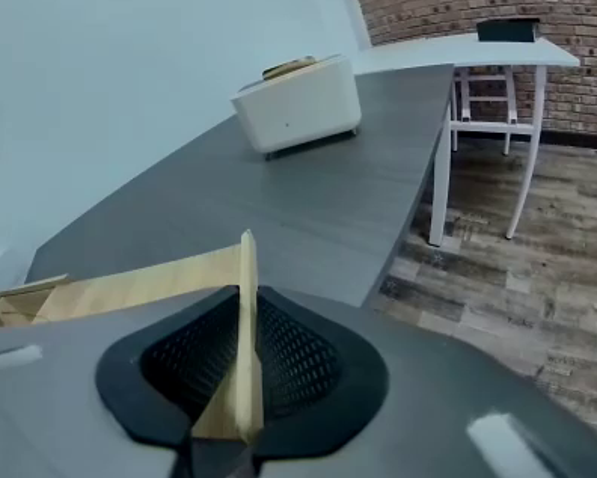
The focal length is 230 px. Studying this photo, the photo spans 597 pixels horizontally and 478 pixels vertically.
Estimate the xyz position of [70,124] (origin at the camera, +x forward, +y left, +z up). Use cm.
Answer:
(41.0, 68.1, 31.1)

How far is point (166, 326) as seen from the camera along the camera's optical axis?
7.1 cm

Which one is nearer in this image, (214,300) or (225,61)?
(214,300)

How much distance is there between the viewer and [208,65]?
0.674 m

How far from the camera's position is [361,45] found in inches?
46.49

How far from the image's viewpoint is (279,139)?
13.97 inches

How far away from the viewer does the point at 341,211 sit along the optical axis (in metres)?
0.248

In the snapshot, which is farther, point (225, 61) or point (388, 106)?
point (225, 61)

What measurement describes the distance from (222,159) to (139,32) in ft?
1.998

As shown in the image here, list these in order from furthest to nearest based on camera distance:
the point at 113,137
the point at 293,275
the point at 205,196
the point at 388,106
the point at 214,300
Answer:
the point at 113,137 → the point at 388,106 → the point at 205,196 → the point at 293,275 → the point at 214,300

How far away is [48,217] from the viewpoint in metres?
0.456

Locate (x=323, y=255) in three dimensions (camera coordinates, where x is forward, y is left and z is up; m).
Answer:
(0.215, -0.023, -0.015)

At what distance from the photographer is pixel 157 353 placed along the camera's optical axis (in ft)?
0.203

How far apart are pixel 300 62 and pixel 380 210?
31.7 cm

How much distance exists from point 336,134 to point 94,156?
727 millimetres

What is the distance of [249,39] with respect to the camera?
2.477 ft

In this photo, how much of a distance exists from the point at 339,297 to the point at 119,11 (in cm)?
98.8
